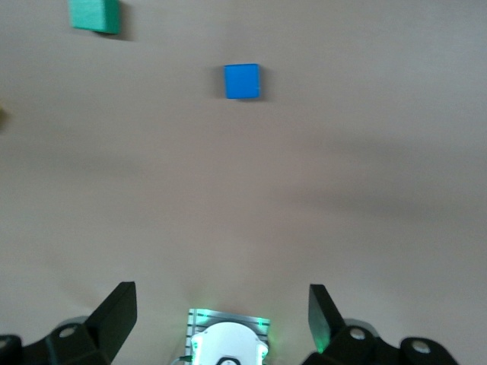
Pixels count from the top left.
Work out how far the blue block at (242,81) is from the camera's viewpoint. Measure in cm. 44.6 centimetres
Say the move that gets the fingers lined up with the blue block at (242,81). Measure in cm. 0.9 centimetres to the right / 18.0 centimetres up
